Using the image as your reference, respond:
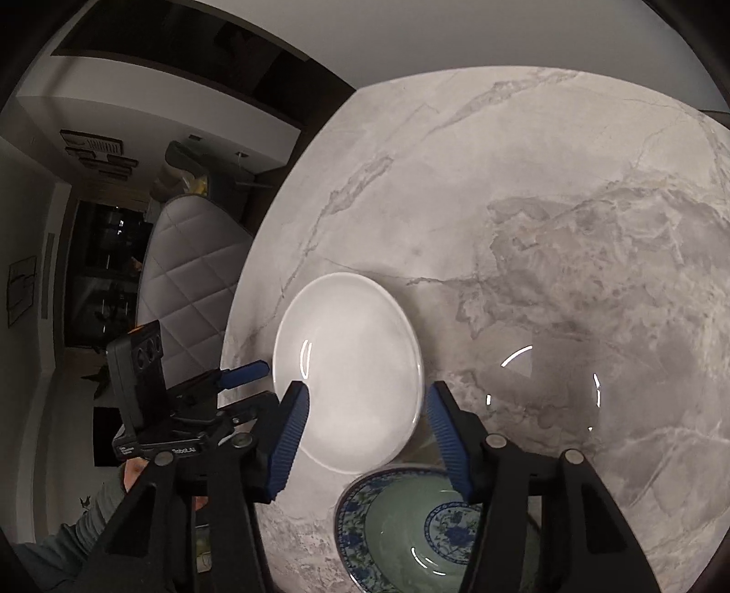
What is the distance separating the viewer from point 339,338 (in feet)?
0.77

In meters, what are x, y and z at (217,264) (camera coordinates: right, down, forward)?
(-0.322, -0.110, 0.538)

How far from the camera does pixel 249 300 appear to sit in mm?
354

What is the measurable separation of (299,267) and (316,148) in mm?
154

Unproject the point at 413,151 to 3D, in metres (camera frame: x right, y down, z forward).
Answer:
(0.040, -0.139, 0.207)

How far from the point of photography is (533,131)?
0.14 meters

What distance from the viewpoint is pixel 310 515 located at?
0.25m

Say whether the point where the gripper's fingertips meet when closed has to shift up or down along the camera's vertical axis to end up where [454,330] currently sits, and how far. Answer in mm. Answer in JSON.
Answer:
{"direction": "up", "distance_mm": 27}

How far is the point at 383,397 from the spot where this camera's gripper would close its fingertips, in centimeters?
7.7

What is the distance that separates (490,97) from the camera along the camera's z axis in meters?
0.16

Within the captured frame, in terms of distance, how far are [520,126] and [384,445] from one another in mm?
253

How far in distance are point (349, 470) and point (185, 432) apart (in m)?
0.13

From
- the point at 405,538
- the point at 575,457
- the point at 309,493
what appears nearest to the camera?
the point at 575,457

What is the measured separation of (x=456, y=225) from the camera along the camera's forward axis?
7.09 inches

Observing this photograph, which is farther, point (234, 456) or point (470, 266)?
point (470, 266)

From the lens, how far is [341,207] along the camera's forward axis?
0.26 metres

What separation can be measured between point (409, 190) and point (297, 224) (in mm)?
145

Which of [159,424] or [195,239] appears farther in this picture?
[195,239]

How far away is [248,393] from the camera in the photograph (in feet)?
1.11

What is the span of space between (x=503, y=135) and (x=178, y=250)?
0.60 meters

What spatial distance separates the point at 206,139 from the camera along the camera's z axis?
4.098 ft

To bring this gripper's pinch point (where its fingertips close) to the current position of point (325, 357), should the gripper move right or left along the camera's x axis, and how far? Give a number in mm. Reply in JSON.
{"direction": "left", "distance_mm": 38}

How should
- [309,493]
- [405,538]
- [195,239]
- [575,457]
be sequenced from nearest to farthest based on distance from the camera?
[575,457] < [405,538] < [309,493] < [195,239]

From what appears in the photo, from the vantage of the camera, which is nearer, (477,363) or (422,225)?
(477,363)

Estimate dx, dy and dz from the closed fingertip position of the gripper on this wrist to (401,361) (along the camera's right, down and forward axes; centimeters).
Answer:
(2.4, -0.5, 6.6)

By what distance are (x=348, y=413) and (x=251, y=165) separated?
203.2cm

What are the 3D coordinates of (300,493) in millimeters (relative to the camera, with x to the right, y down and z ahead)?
(-74, 198, 262)
